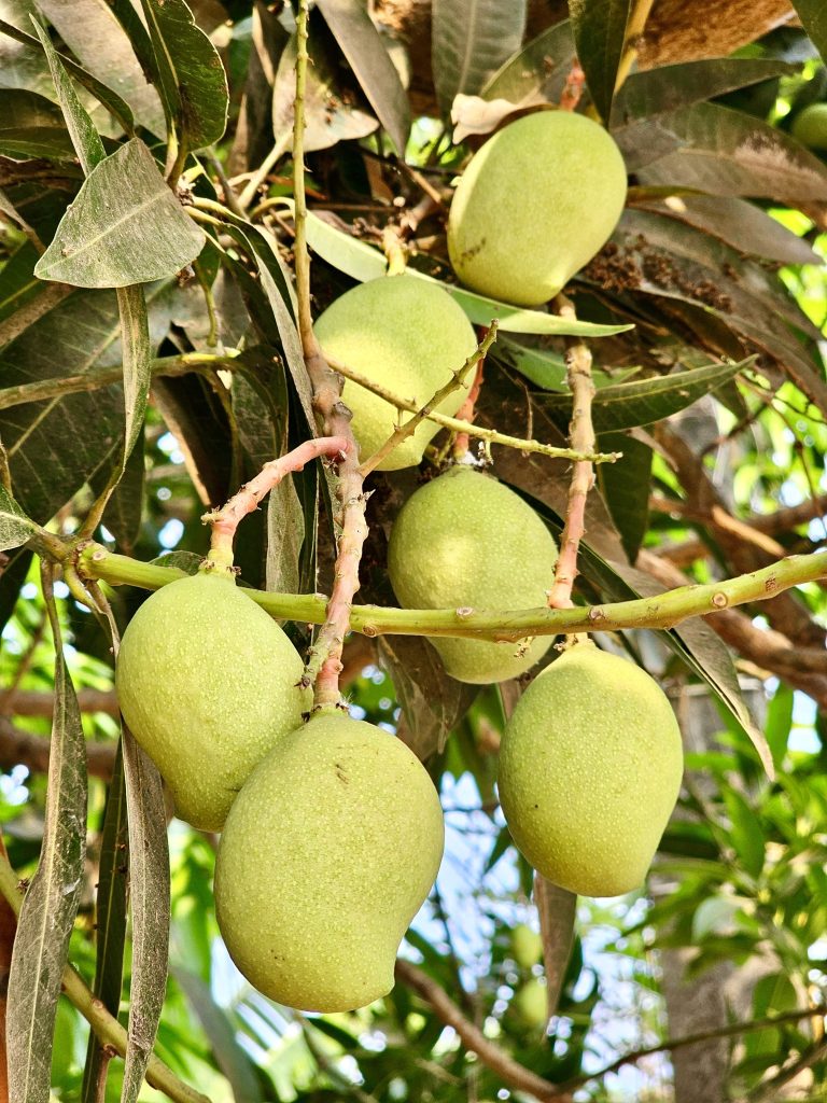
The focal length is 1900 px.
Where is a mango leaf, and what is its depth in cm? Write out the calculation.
Pixel: (468, 301)
Edge pixels: (308, 238), (630, 329)
Size in pixels = √((630 − 308)² + (329 − 238)²) = 335 px
True size ≈ 13.3 cm
Distance from the camera = focal length × true size / size in pixels = 1900 × 13.3 / 335 = 75.4 cm
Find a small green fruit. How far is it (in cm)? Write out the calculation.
Pixel: (327, 865)
Edge pixels: (292, 1006), (361, 722)
Size in pixels = √((361 − 292)² + (1006 − 722)²) = 292 px
True size ≈ 8.4 cm
Distance from the camera = focal length × true size / size in pixels = 1900 × 8.4 / 292 = 54.7 cm
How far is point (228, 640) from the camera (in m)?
0.567
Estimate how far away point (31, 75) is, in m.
0.744
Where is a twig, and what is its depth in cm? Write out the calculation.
Pixel: (579, 469)
Edge pixels: (568, 608), (570, 302)
Size in pixels = √((570 − 568)² + (608 − 302)²) = 306 px
True size ≈ 11.0 cm
Distance from the camera = focal length × true size / size in pixels = 1900 × 11.0 / 306 = 68.3 cm
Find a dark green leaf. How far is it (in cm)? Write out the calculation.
Pixel: (646, 398)
Edge pixels: (547, 410), (750, 362)
Size in pixels = √((750 − 547)² + (410 − 362)²) = 209 px
True size ≈ 8.3 cm
Distance from the camera = focal length × true size / size in pixels = 1900 × 8.3 / 209 = 75.5 cm
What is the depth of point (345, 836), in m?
0.543
